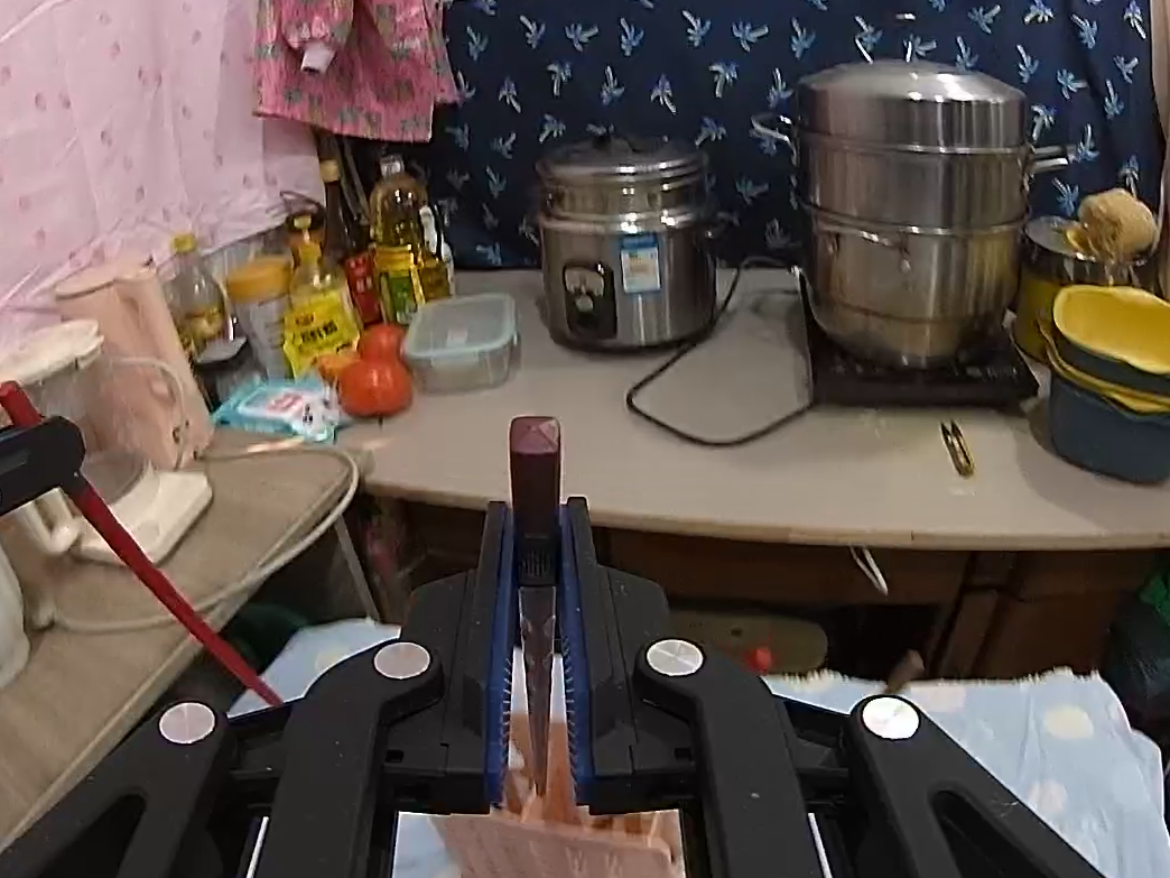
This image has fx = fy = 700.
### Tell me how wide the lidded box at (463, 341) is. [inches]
Roughly 6.0 inches

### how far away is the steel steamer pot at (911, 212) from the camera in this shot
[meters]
Roughly 0.627 meters

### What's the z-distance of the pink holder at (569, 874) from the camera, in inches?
Roughly 11.0 inches

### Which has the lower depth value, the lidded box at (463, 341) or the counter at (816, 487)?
The counter

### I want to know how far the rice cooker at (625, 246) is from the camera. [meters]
Roughly 0.850 meters

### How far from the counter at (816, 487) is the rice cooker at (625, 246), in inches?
Roughly 14.9 inches

